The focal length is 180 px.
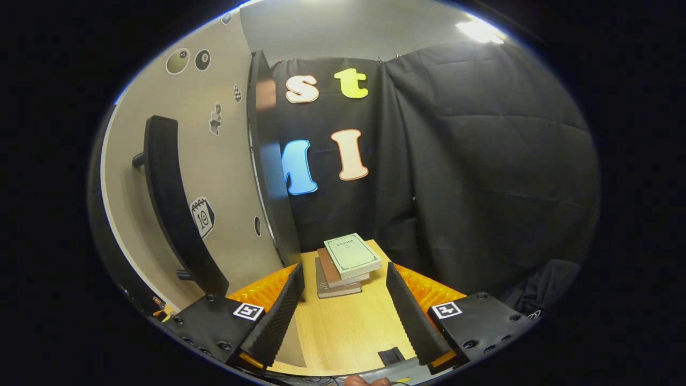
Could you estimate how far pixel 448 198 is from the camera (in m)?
0.685

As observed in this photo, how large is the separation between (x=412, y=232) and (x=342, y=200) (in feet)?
1.482

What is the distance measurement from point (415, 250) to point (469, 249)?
35.1 centimetres

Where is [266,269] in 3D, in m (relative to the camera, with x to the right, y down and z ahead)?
(-0.153, 0.161, 0.285)

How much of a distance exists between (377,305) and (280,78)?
4.181 feet

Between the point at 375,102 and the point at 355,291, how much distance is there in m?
1.092

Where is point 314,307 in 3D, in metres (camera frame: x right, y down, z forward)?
(-0.110, 0.463, 0.502)

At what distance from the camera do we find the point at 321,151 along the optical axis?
33.40 inches

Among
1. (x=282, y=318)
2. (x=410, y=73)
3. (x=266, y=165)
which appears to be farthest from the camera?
(x=410, y=73)

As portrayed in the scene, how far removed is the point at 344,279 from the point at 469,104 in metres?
0.961

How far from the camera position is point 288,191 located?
0.807 meters

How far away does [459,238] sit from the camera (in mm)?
659

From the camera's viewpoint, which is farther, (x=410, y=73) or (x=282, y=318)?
(x=410, y=73)

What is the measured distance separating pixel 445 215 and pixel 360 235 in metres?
0.511

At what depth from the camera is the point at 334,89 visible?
2.639ft

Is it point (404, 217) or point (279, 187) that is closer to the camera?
point (279, 187)

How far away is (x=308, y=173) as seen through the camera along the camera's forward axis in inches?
33.06

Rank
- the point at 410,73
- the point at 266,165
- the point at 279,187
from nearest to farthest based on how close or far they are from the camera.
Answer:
the point at 266,165 → the point at 279,187 → the point at 410,73

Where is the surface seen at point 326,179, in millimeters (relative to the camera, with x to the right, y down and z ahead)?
(-91, -104, 881)

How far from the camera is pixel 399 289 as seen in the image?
10.6 centimetres

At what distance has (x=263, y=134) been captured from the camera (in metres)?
0.383

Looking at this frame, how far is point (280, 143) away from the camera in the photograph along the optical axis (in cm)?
75.8
